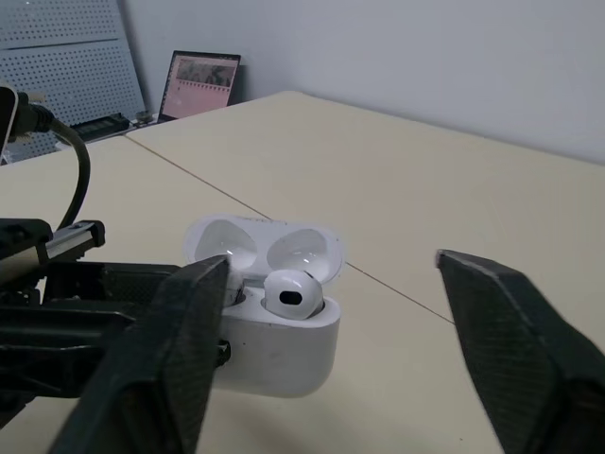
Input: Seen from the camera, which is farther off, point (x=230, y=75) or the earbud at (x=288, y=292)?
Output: point (x=230, y=75)
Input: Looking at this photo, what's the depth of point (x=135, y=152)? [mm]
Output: 596 millimeters
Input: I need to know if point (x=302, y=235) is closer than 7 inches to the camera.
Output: yes
